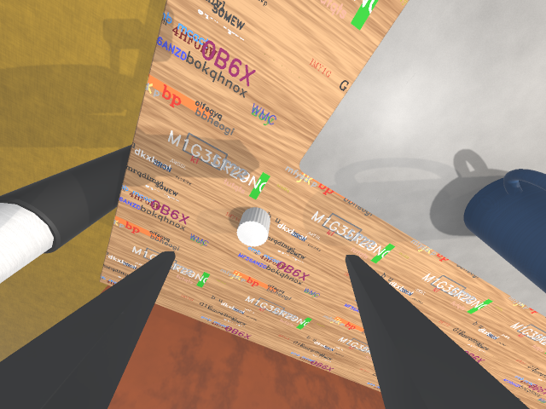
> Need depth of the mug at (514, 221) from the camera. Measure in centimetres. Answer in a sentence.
The z-distance from the camera to the mug at (514, 221) is 19.8 centimeters.
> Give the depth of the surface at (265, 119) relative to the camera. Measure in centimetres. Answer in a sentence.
The camera is separated from the surface at (265, 119) by 21.9 centimeters.
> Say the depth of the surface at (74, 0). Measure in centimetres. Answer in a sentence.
The camera sees the surface at (74, 0) at a depth of 69.3 centimeters.
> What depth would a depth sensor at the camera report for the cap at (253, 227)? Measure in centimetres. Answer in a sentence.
The distance from the camera to the cap at (253, 227) is 24.5 centimeters.
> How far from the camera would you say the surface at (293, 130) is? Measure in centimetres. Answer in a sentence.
Measured from the camera, the surface at (293, 130) is 22.2 centimeters away.
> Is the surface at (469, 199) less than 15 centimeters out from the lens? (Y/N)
N
